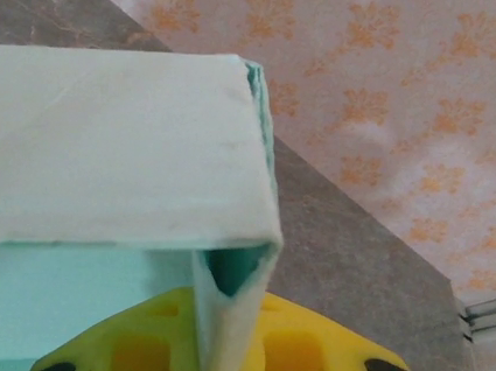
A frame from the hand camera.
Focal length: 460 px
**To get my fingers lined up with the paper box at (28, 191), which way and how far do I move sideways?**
21 millimetres left.

